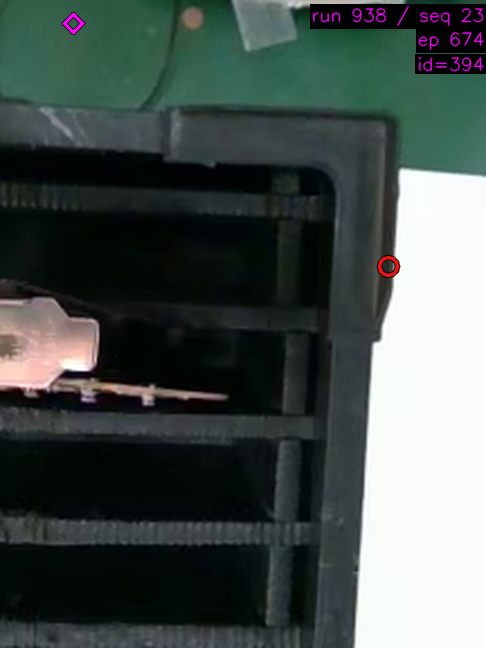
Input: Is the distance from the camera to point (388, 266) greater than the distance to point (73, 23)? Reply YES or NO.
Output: NO
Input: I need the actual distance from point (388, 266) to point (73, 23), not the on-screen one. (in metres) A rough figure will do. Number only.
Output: 0.90
